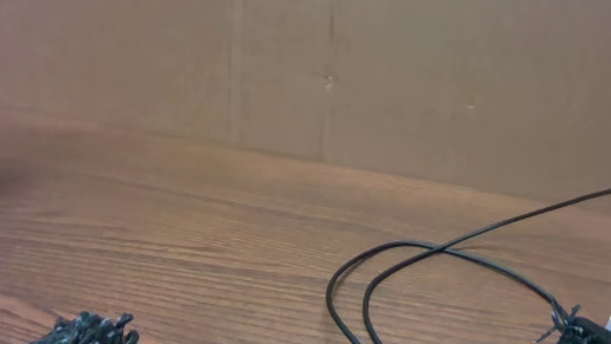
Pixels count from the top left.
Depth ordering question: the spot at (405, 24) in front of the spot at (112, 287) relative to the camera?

No

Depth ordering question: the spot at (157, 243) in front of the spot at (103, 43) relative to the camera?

Yes

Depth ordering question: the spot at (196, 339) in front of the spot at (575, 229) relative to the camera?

Yes

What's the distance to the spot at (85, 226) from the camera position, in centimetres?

48.7

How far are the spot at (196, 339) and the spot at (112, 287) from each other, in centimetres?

10.0

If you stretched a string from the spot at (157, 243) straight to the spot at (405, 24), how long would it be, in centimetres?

38.8

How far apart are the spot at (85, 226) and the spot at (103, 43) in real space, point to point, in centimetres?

34.1

